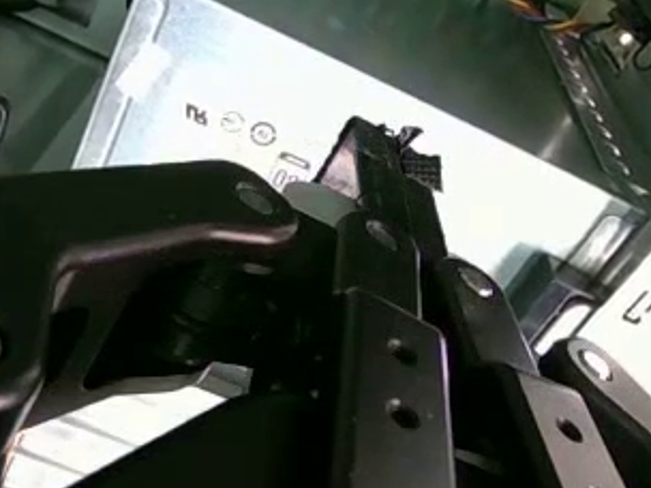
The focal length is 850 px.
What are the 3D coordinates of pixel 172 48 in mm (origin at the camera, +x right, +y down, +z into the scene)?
(-37, -47, 202)

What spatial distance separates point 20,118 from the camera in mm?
298

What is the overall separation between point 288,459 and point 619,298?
154 millimetres

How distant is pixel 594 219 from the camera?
22.0cm

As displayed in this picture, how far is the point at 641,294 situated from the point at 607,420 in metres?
0.115

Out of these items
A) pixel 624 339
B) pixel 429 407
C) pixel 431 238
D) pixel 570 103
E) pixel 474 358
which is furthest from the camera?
pixel 570 103

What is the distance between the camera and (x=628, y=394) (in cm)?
11.3

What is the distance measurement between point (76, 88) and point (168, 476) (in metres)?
0.286

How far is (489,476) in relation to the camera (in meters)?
0.092

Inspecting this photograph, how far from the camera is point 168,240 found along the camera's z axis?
3.88 inches

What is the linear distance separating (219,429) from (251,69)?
13.5cm

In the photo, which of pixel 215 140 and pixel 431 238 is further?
pixel 215 140

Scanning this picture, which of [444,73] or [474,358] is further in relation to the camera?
[444,73]

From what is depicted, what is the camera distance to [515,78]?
25.8cm

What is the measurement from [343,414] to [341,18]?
0.167m

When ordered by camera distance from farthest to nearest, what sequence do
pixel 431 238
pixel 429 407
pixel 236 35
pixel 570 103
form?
pixel 570 103 > pixel 236 35 > pixel 431 238 > pixel 429 407

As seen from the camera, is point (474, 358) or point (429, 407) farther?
point (474, 358)

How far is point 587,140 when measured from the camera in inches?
9.58

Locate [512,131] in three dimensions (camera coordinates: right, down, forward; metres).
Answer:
(0.049, -0.029, 0.219)

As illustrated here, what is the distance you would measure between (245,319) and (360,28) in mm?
135

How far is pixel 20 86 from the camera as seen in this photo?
0.317m

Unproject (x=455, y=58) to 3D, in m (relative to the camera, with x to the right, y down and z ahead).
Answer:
(0.038, -0.054, 0.245)

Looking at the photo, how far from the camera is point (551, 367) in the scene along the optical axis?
11.8cm
